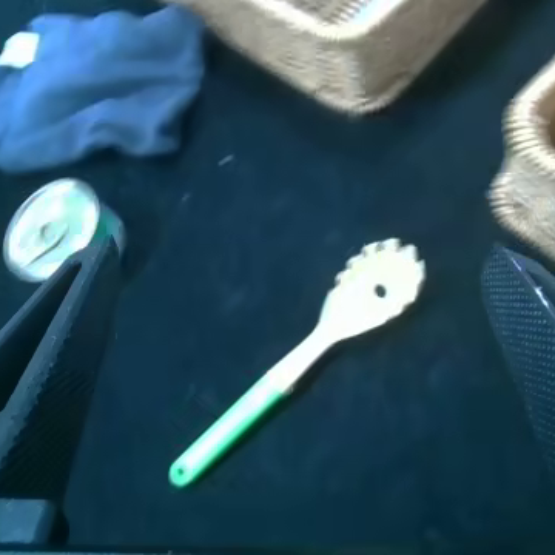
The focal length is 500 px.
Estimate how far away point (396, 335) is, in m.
0.265
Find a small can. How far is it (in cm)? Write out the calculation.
Pixel: (56, 218)
Edges: (6, 265), (93, 191)
Apparent size = √((93 - 6)² + (265 - 191)²) = 114 px
True size ≈ 7.3 cm
Distance = focal length × true size / apparent size = 500 × 7.3 / 114 = 32.0 cm
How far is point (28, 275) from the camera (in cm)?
31.0
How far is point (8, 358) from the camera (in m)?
0.092
